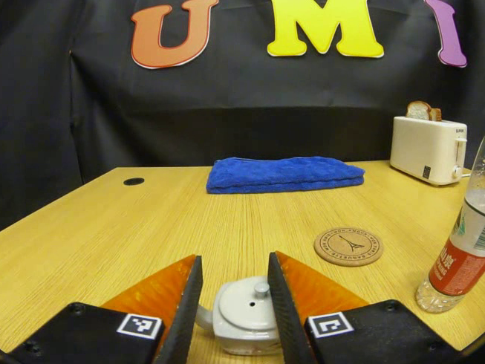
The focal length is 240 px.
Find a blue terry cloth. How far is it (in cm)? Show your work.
Position in the image: (241, 174)
Endpoints: (208, 176), (363, 172)
Apparent size = √((363 − 208)² + (176 − 172)²) = 155 px
True size ≈ 33.6 cm
Depth = focal length × true size ÷ apparent size = 240 × 33.6 ÷ 155 = 52.0 cm
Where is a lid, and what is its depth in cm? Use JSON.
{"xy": [244, 307], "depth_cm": 10.8}
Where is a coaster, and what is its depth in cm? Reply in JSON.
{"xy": [347, 245], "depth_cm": 25.3}
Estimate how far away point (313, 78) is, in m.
0.577
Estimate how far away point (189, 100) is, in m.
0.638
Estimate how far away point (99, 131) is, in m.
0.708
